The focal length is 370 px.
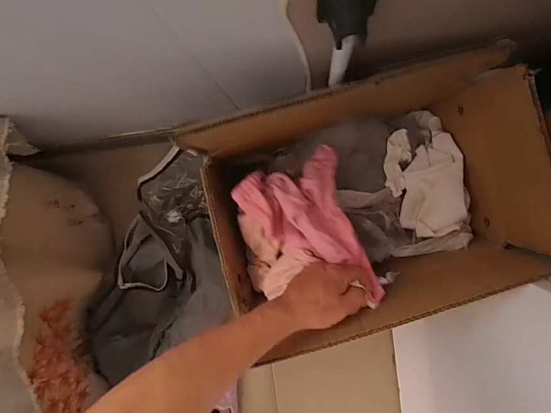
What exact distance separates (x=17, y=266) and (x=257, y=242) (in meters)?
0.36

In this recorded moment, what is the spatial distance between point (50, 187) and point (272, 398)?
0.65 metres

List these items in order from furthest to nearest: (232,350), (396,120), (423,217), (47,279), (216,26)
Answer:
(216,26) > (47,279) > (396,120) > (423,217) > (232,350)

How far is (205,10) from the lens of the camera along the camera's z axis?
69.4 cm

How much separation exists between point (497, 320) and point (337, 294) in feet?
0.72

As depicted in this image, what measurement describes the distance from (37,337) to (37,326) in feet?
0.06

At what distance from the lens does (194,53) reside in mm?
729

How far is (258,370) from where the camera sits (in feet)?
2.77

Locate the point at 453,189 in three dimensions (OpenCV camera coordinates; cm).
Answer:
(24.3, -2.3, 49.4)

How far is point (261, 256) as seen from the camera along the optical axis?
52.1cm

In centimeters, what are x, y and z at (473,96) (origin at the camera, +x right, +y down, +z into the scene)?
(24.2, -13.4, 44.1)

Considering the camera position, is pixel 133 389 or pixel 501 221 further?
pixel 501 221

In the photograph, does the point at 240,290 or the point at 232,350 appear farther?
the point at 240,290

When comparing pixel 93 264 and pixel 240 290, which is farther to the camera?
pixel 93 264

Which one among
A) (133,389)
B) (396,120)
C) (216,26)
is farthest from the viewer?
(216,26)

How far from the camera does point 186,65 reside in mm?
732

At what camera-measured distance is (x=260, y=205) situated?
0.47 meters

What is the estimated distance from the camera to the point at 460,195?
489mm

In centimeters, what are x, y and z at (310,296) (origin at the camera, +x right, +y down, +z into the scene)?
(3.5, 9.1, 36.6)

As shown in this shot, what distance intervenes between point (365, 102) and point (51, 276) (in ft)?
1.96

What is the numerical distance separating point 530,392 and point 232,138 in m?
0.45

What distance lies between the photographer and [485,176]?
46.9cm

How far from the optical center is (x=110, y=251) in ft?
2.67
